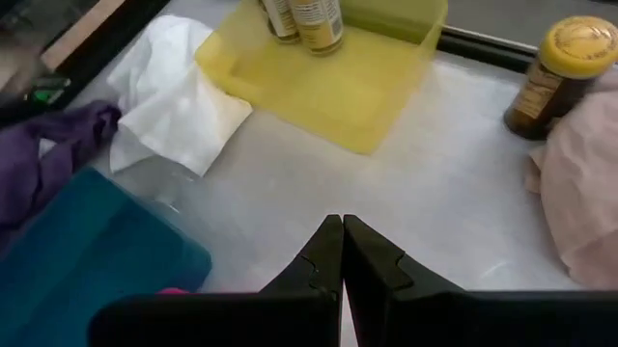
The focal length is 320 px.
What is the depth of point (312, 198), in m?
0.349
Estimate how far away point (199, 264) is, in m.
0.310
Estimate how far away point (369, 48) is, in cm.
41.9
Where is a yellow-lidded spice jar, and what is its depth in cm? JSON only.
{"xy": [577, 49], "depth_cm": 22.8}
